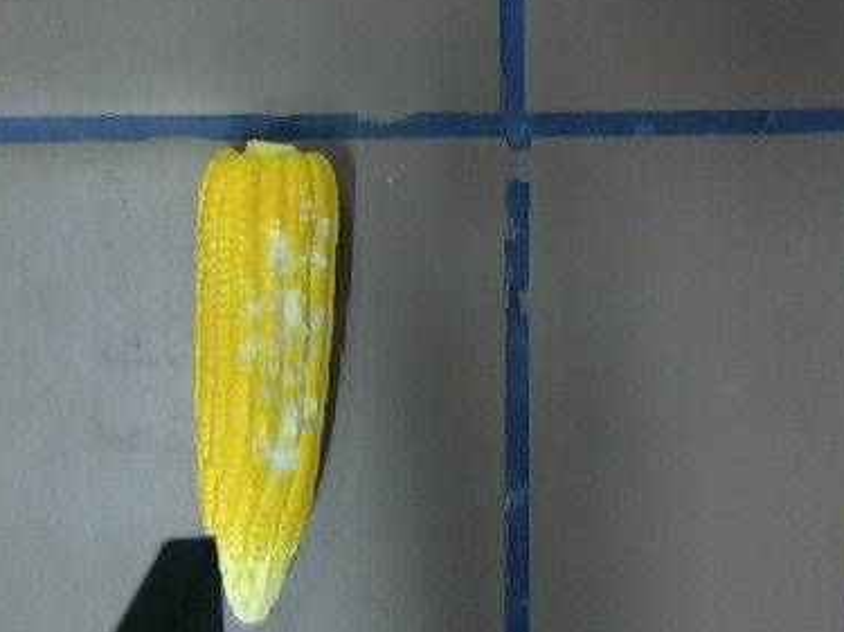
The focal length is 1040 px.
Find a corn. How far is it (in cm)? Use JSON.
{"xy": [266, 194], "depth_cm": 37.2}
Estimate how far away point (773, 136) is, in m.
0.43
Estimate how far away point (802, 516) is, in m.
0.45
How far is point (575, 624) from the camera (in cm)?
44.3
